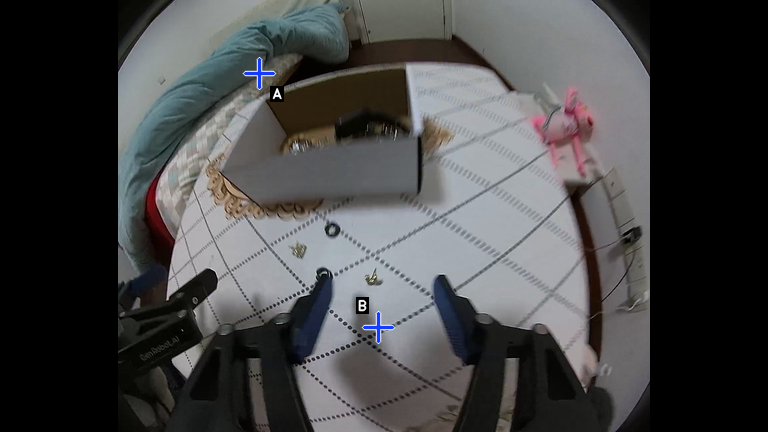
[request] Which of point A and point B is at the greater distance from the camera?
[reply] Point A.
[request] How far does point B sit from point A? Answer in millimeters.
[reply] 752 millimeters.
